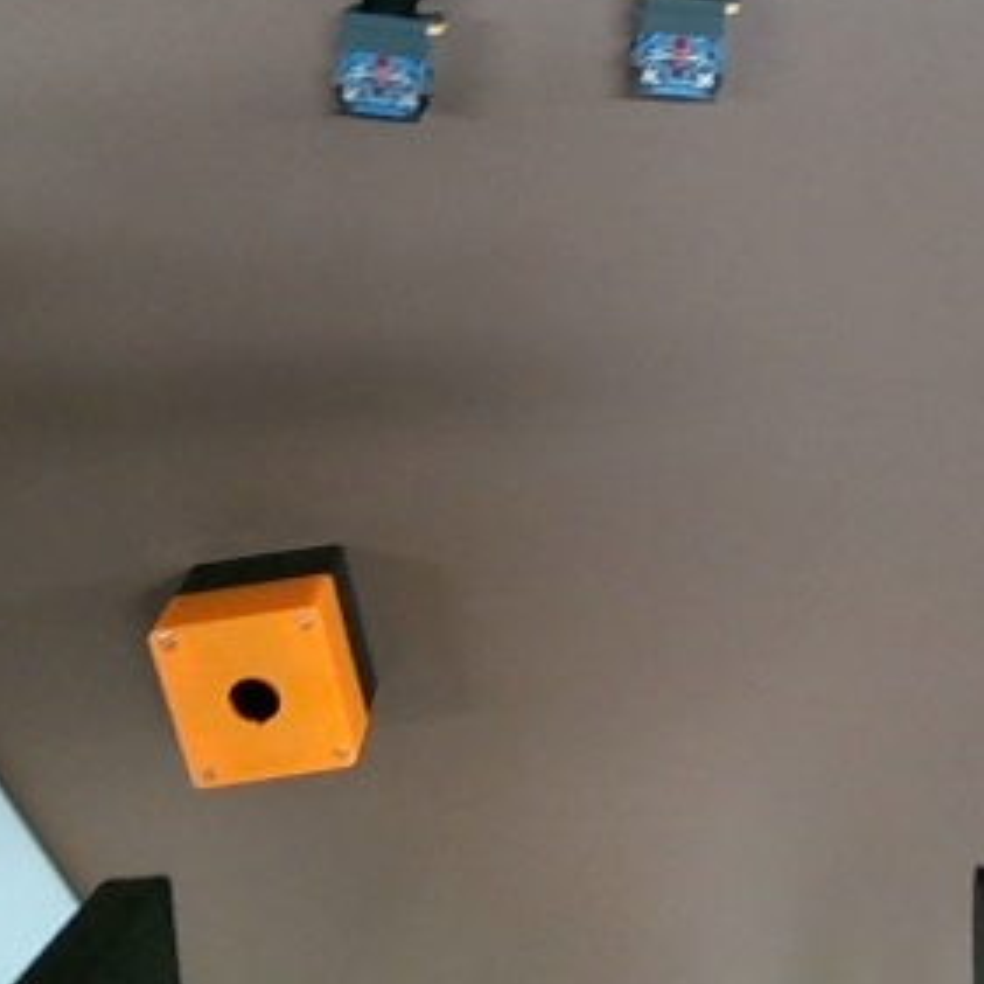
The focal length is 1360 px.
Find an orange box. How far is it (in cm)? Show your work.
Position in the image: (257, 639)
Edge pixels: (245, 557), (278, 775)
Size in the image = √((278 − 245)² + (775 − 557)²) = 220 px
Physical size ≈ 9.9 cm
Depth = focal length × physical size ÷ size in the image = 1360 × 9.9 ÷ 220 = 61.2 cm
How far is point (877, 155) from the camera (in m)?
0.570
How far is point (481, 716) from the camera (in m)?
0.653
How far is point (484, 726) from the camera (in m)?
0.655
